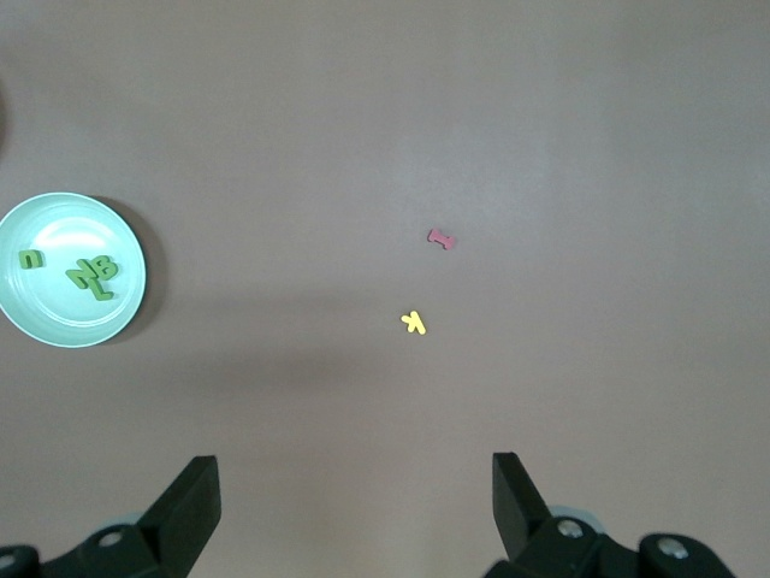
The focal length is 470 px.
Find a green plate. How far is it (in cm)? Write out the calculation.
Pixel: (73, 271)
Edges: (73, 194), (73, 347)
Size in the image = 347 - 194 = 153 px
Real size ~ 18.5 cm
Distance from the camera = focal length * real size / size in the image = 470 * 18.5 / 153 = 56.8 cm
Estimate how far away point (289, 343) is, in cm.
59.3
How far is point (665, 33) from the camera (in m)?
0.544
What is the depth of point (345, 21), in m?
0.538
